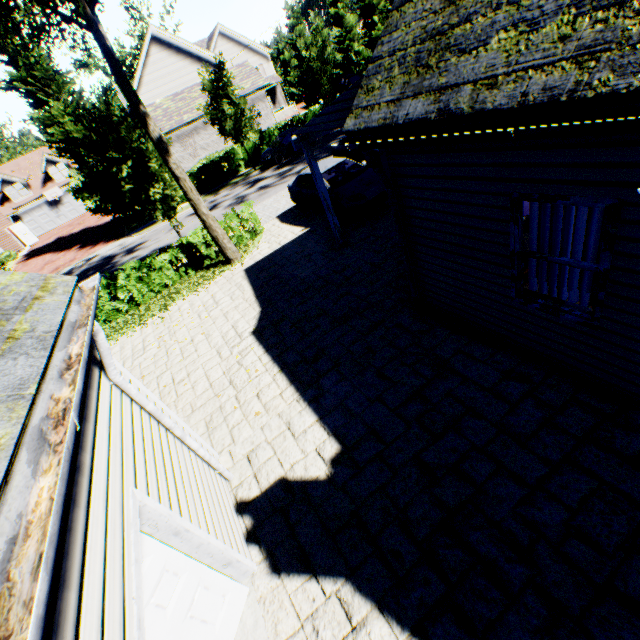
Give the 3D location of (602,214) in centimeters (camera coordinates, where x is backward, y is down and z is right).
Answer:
(-335, -111, 296)

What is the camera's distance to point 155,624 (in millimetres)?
2781

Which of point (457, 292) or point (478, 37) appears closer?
point (478, 37)

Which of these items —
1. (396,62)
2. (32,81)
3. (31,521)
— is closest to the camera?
(31,521)

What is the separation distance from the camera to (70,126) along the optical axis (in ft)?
69.4

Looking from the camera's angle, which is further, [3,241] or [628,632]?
[3,241]

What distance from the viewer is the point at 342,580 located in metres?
3.61

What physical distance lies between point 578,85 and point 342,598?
17.2 ft

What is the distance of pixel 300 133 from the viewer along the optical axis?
7828 millimetres

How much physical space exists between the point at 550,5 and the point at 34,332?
521 cm

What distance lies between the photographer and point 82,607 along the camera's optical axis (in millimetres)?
1716

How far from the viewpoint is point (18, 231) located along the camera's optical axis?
32844 mm

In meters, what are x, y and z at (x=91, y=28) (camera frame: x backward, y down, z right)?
(-8.48, -7.73, -6.06)

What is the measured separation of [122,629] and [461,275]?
528 cm

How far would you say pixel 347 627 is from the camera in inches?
130

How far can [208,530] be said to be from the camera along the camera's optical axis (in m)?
3.54

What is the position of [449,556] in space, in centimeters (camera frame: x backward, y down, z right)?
(-343, 253, 139)

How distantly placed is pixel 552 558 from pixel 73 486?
167 inches

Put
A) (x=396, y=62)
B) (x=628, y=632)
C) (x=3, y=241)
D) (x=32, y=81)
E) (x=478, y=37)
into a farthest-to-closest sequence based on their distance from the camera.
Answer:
(x=3, y=241) > (x=32, y=81) > (x=396, y=62) > (x=478, y=37) > (x=628, y=632)

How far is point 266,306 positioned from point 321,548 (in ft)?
20.0

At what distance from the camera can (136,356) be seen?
9477mm

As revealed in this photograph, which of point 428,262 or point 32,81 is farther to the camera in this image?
point 32,81

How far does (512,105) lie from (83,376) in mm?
4155
